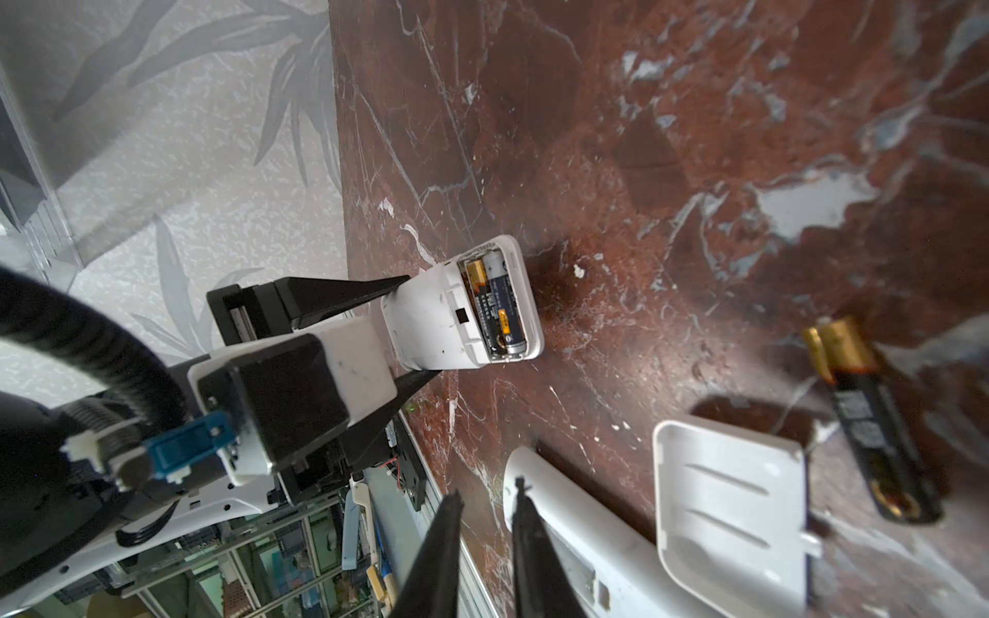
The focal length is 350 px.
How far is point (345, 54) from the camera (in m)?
0.406
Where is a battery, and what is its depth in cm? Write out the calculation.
Position in the image: (506, 310)
Edges: (491, 252), (517, 354)
Size in pixels = √((517 - 491)² + (354 - 252)²) = 105 px
Actual size ≈ 4.3 cm
Depth = focal length · actual size / size in pixels = 350 · 4.3 / 105 = 14.3 cm
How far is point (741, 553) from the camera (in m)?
0.112
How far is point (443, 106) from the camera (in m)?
0.234
